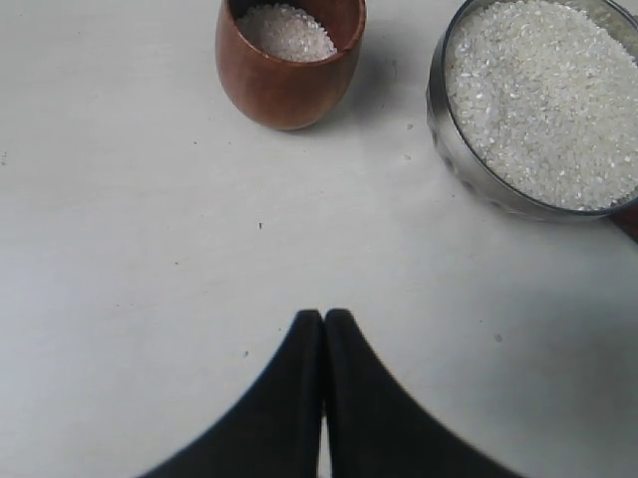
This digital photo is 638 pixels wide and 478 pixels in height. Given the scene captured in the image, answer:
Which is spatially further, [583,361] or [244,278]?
[583,361]

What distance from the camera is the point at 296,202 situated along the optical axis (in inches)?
11.38

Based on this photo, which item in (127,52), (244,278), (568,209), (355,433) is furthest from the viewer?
(127,52)

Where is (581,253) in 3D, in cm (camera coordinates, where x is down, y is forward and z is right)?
(2.3, 31.4, 16.7)

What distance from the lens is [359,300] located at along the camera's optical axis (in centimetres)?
28.0

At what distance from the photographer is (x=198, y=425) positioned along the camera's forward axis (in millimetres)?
248

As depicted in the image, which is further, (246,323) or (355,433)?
(246,323)

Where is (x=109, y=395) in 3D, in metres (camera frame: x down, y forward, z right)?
(0.088, 0.244, -0.103)

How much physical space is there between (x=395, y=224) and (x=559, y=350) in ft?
0.401

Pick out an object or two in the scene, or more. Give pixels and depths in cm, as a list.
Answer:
- little rice (286, 29): 27.6 cm
- cup (288, 70): 22.4 cm
- bowl (449, 148): 26.0 cm

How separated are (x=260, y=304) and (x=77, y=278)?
0.096 metres

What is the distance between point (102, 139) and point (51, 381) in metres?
0.129

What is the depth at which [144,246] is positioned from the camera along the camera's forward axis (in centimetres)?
26.6

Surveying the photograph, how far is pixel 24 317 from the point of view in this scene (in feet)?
0.810

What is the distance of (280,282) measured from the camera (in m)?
0.275

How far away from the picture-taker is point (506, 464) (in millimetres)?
271

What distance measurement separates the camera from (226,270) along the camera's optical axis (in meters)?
0.271

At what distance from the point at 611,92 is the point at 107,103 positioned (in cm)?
28.8
